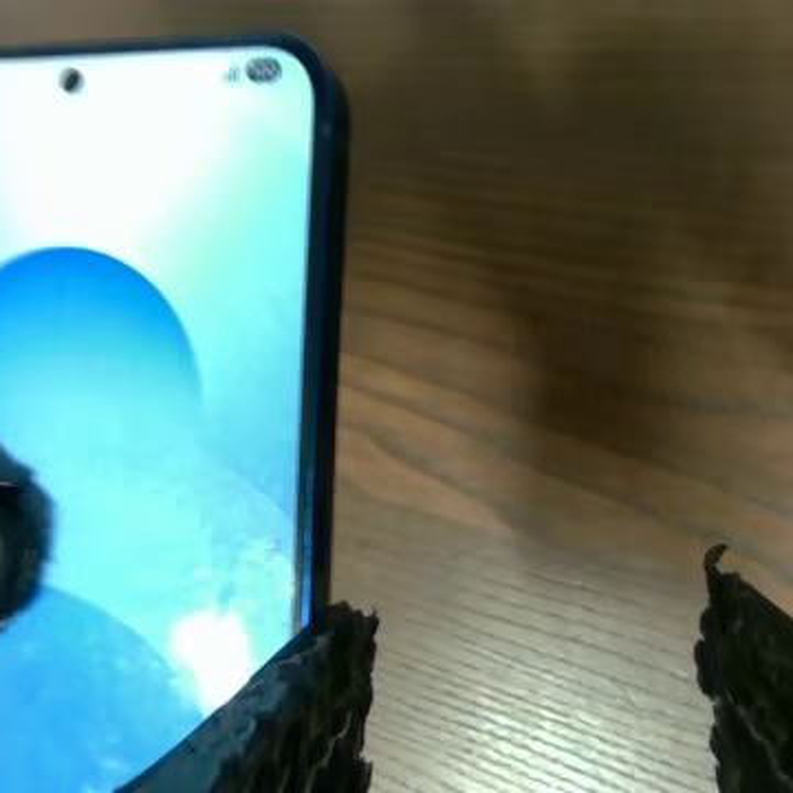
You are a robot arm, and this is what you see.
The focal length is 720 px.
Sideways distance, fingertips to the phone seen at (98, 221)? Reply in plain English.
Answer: Seen from the wrist camera, the phone seen at (98, 221) is offset from the fingertips by 5.8 centimetres to the left.
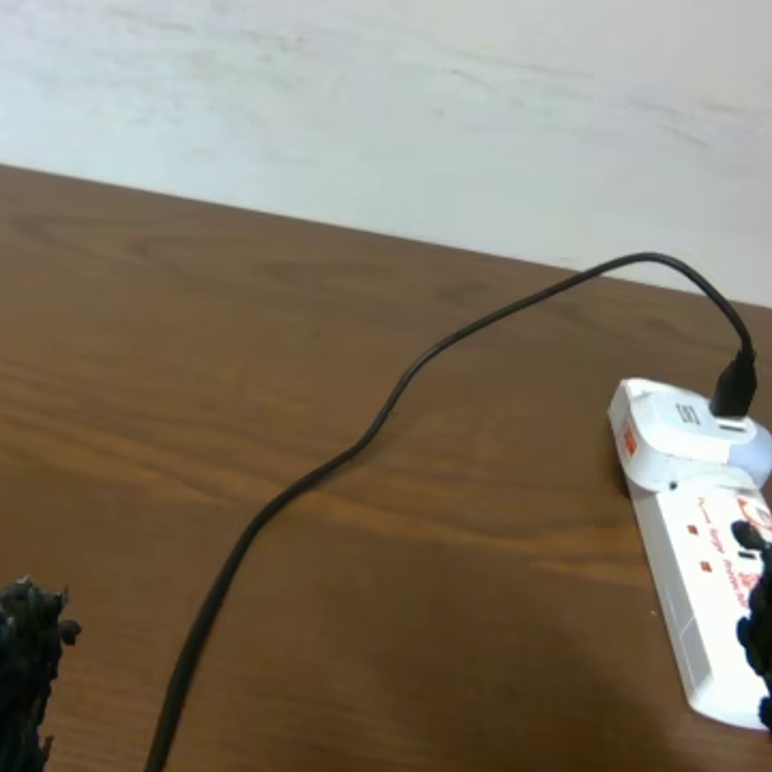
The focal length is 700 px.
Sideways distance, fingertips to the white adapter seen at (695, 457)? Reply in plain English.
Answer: Seen from the wrist camera, the white adapter seen at (695, 457) is offset from the fingertips by 14.6 centimetres to the right.
